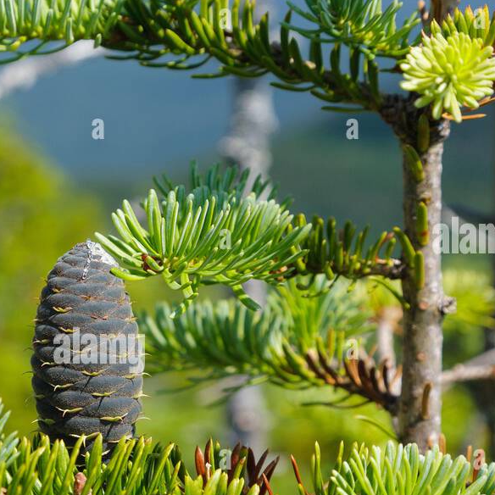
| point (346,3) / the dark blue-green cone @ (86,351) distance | 0.12 m |
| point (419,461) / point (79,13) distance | 0.16 m |
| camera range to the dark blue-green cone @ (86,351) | 0.29 m |
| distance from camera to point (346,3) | 0.29 m |
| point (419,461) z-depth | 0.26 m |
